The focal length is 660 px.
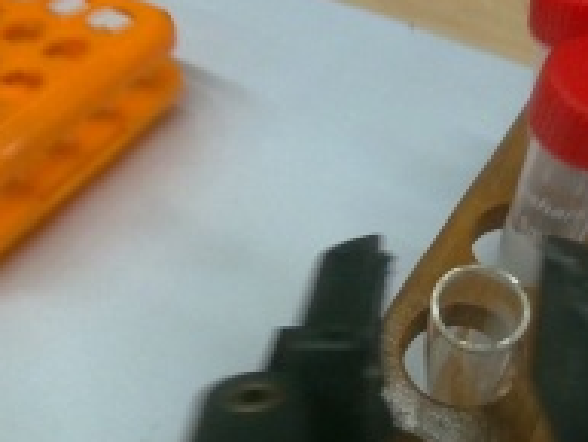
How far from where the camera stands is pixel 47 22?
0.887 feet

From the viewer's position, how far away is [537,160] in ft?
0.357

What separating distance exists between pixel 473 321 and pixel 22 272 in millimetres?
189

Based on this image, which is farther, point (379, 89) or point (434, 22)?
point (434, 22)

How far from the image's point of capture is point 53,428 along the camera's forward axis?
0.698 feet

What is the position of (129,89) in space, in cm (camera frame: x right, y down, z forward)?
(-6.2, -5.1, 27.4)

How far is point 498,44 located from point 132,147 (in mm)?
199

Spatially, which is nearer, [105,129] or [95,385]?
[95,385]

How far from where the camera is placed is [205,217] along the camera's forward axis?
0.263m

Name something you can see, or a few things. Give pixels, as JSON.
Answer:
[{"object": "uncapped clear tube", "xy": [479, 330]}]

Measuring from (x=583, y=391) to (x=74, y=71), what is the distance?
21.7 cm

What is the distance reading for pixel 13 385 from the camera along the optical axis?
0.224 meters

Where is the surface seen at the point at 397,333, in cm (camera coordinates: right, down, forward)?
(1.9, 2.1, 12.1)

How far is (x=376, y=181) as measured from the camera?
26.8 cm

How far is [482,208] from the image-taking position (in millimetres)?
142

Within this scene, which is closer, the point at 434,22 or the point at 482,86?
the point at 482,86

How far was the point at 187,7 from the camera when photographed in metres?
0.358

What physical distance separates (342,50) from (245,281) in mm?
140
